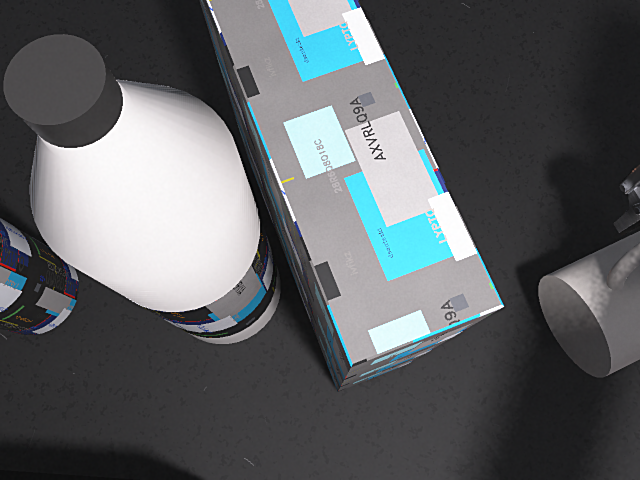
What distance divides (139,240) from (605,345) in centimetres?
28.5

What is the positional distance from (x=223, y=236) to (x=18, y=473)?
298 mm

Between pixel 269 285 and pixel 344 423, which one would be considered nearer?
pixel 269 285

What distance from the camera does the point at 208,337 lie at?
42.5cm

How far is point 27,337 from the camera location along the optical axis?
47.0 cm

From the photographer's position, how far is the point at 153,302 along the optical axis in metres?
0.290

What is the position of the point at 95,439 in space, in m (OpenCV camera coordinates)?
(-0.165, 0.146, 0.449)

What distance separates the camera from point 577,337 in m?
0.401

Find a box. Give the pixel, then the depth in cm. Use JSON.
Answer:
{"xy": [348, 183], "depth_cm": 22.3}

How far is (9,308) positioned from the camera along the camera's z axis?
0.393 metres

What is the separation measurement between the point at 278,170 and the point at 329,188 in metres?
0.020

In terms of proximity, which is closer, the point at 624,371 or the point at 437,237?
the point at 437,237

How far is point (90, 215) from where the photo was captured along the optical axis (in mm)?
217

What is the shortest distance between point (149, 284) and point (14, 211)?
12.05 inches

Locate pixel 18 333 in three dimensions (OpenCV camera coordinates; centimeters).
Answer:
(-22.6, 7.0, 45.8)

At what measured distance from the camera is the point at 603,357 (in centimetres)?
37.8

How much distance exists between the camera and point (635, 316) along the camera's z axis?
367mm

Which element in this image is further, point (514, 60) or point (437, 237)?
point (514, 60)
